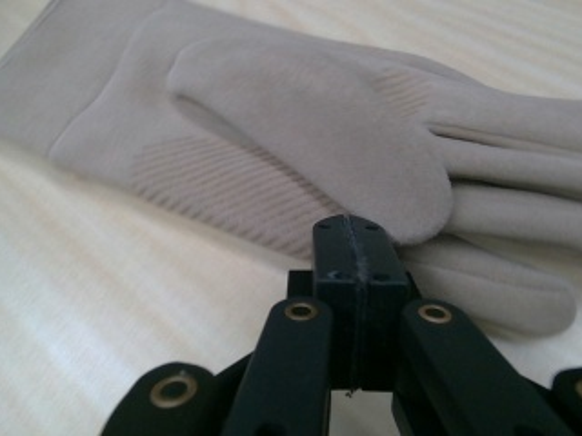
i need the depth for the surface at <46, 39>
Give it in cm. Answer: Somewhere near 17.3 cm.
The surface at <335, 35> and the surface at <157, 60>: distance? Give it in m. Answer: My estimate is 0.072 m.
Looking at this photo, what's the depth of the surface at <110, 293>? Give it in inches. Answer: Approximately 4.9 in.
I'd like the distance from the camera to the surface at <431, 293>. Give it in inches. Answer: That's 3.7 in.
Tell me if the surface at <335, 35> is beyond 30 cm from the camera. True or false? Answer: False.
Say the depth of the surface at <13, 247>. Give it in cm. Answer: Roughly 13.4 cm from the viewpoint.
